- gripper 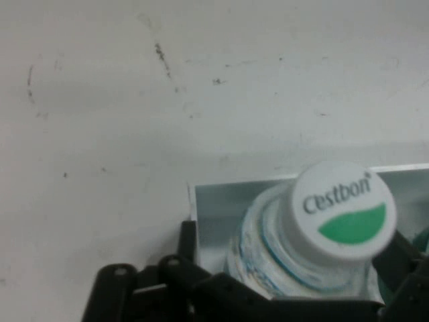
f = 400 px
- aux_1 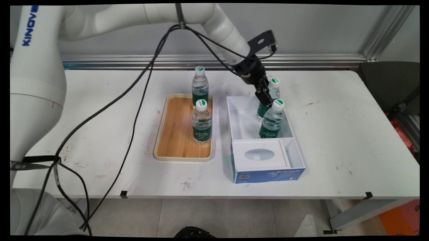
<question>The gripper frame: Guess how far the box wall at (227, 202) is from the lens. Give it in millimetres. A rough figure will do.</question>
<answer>Maybe 280 mm.</answer>
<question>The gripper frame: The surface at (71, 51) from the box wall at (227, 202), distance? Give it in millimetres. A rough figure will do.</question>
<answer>Straight line: 222 mm.</answer>
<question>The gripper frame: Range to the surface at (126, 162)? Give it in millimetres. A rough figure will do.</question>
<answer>Depth: 338 mm.</answer>
